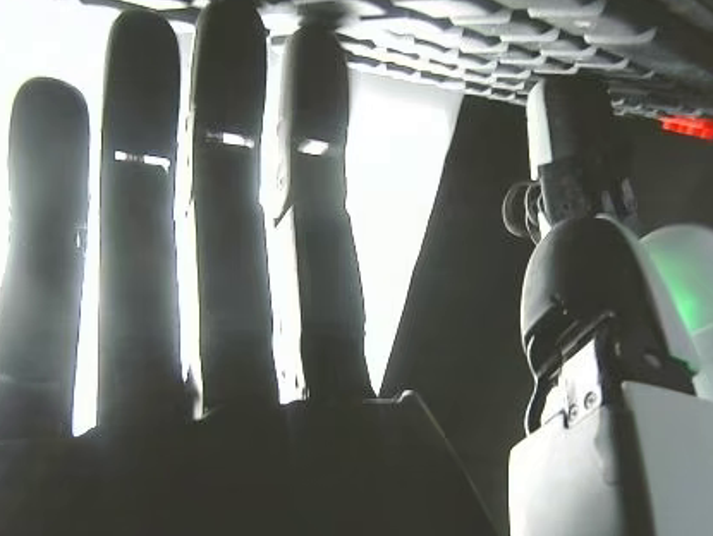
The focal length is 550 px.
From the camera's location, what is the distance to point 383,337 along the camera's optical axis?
49.6 cm

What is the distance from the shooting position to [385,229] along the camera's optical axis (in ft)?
1.52

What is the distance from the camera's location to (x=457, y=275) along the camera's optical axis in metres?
0.52

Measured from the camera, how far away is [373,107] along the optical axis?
423mm

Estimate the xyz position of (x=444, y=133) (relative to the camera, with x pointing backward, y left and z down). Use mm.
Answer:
(-471, -72, -111)

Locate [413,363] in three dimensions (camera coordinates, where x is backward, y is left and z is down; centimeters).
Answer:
(-51.9, -5.4, 9.1)

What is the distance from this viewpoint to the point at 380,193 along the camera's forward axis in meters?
0.45

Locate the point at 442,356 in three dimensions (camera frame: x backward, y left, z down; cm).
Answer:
(-53.1, -8.3, 8.6)

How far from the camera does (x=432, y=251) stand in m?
0.50

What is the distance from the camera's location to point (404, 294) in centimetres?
49.3

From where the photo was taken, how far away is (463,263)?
20.31 inches

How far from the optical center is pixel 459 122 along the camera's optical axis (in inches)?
18.78
